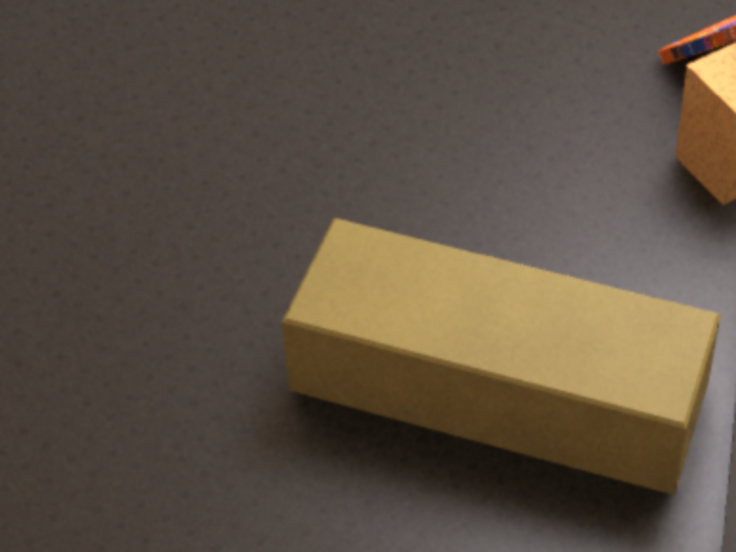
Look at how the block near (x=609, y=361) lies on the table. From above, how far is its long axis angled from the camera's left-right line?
~20°

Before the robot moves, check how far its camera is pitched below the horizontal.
~50°

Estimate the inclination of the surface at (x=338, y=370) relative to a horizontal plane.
~90°

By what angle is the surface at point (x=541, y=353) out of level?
~0°

